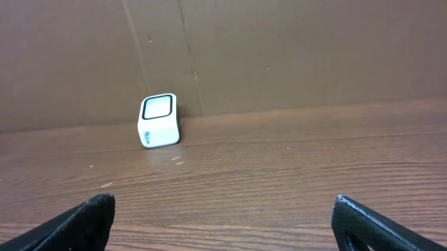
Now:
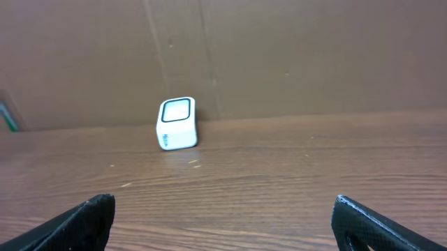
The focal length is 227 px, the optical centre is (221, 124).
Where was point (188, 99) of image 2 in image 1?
[170, 95]
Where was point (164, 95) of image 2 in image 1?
[145, 92]
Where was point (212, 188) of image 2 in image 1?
[195, 184]
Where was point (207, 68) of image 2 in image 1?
[188, 64]
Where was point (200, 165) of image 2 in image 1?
[183, 162]
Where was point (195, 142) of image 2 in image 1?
[177, 139]
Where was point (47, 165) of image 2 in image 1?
[21, 168]
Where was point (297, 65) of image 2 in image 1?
[278, 59]
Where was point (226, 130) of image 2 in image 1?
[209, 126]
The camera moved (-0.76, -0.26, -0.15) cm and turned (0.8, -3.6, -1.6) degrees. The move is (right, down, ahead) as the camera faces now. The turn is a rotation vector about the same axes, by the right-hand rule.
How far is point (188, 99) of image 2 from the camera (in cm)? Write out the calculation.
In image 1: (170, 95)
Lens distortion: small
Without the rotation = (170, 95) rotated by (-0.8, 3.6, 1.6) degrees = (186, 97)
Disparity in x = 186 − 188 = -2 px, too small to triangulate
Depth by eye ≈ 58.6 cm
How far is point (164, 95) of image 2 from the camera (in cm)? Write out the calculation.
In image 1: (145, 92)
Lens distortion: small
Without the rotation = (145, 92) rotated by (-0.8, 3.6, 1.6) degrees = (162, 94)
Disparity in x = 162 − 164 = -2 px, too small to triangulate
Depth by eye ≈ 67.4 cm
